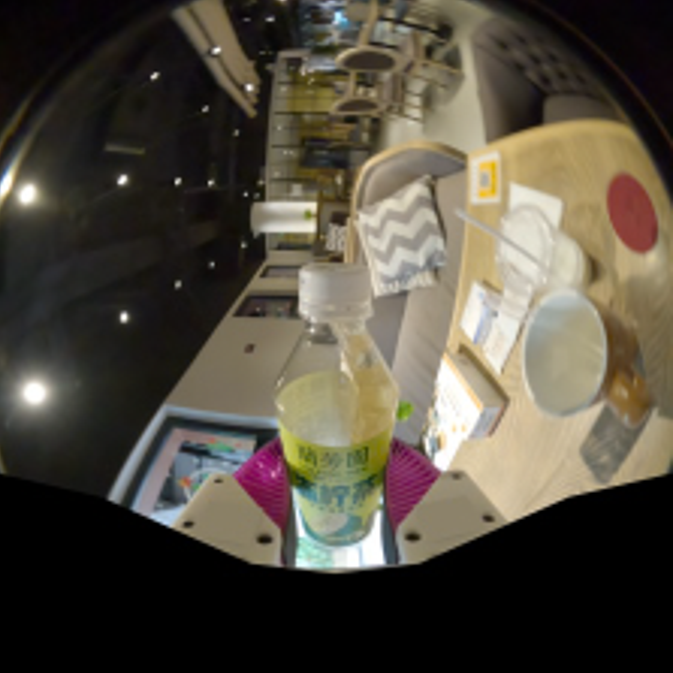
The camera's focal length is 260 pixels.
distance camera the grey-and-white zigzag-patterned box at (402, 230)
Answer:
Roughly 1049 millimeters.
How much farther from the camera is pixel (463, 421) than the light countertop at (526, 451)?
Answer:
110 millimeters more distance.
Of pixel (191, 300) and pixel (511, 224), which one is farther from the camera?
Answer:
The farther one is pixel (191, 300).
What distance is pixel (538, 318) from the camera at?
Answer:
Depth: 161 millimeters.
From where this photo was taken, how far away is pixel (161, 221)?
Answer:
The depth is 2396 millimeters.
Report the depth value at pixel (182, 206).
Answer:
Close to 2773 millimeters.
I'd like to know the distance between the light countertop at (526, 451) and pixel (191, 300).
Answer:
Looks like 3900 millimeters.
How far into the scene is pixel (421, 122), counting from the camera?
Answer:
Roughly 2130 millimeters.
